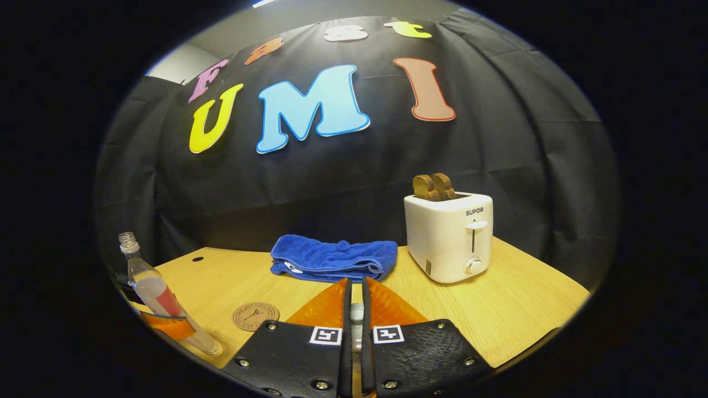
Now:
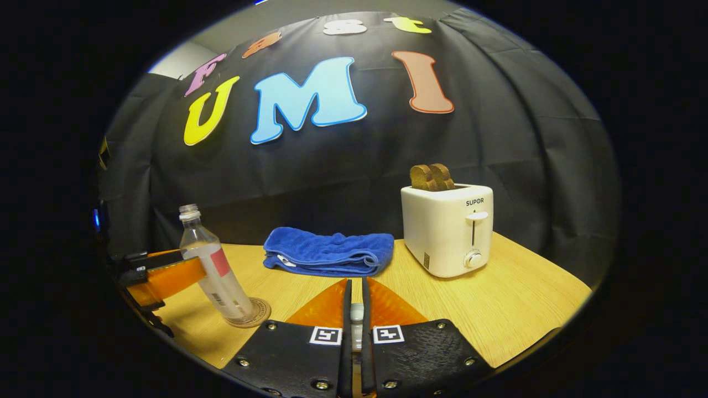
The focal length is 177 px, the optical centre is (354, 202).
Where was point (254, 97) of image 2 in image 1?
[259, 105]
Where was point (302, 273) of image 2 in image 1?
[308, 280]
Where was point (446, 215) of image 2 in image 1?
[446, 225]
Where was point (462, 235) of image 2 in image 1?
[463, 243]
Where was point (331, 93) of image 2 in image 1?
[334, 102]
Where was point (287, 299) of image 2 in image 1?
[295, 304]
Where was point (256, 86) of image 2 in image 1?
[260, 94]
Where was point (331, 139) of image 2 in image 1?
[335, 148]
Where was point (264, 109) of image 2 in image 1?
[269, 118]
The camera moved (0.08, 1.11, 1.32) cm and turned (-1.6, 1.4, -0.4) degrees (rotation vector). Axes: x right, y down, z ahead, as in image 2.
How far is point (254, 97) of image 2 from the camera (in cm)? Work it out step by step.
Same point in image 1: (259, 105)
Lens distortion: too large to triangulate
Estimated depth ≈ 40.4 cm
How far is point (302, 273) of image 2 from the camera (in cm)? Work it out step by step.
Same point in image 1: (308, 280)
Lens distortion: too large to triangulate
Estimated depth ≈ 33.1 cm
